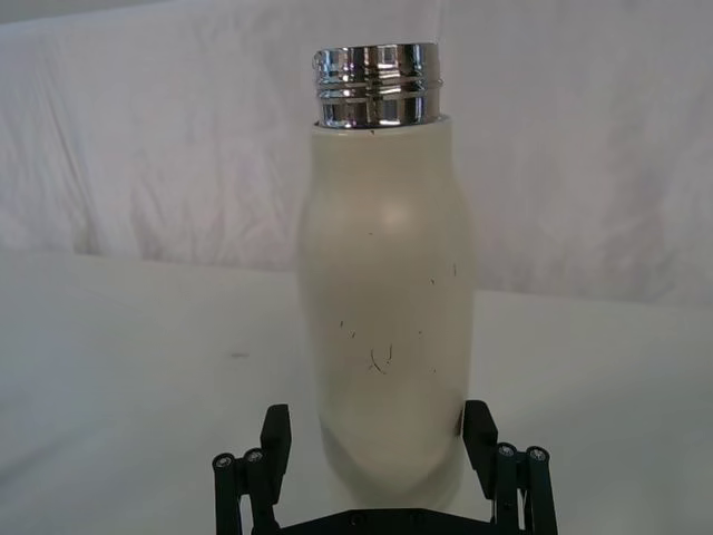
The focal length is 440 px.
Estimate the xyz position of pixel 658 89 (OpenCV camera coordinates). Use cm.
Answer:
(26.8, -16.6, 39.0)

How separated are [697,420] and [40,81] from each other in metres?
0.826

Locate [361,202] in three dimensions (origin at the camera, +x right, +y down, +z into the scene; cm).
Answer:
(0.1, -2.3, 13.8)

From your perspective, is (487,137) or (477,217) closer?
(487,137)

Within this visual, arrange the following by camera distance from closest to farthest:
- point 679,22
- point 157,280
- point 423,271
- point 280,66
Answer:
1. point 423,271
2. point 679,22
3. point 280,66
4. point 157,280

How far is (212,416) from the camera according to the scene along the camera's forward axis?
12.49 inches

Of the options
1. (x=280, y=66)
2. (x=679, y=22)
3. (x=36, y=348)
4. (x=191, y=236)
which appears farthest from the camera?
(x=191, y=236)

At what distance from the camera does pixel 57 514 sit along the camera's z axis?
0.250m

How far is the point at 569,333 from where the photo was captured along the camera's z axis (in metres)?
0.386

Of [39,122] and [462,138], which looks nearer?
[462,138]

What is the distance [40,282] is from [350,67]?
2.005 feet

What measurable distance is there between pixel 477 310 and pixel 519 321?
0.139 ft

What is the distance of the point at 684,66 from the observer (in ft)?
1.239

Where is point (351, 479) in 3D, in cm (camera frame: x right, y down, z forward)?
(-0.4, 8.6, 18.4)

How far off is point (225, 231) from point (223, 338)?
0.786ft

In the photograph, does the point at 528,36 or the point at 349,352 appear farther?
the point at 528,36

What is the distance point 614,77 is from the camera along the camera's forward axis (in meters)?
0.397

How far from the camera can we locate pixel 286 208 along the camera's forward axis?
1.856ft

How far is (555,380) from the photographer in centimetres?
32.9

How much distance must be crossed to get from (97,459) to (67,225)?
56.4cm

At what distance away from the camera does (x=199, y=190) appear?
1.960 feet

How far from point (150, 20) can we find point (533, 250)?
1.715 feet

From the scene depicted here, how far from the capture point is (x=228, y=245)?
2.039 feet
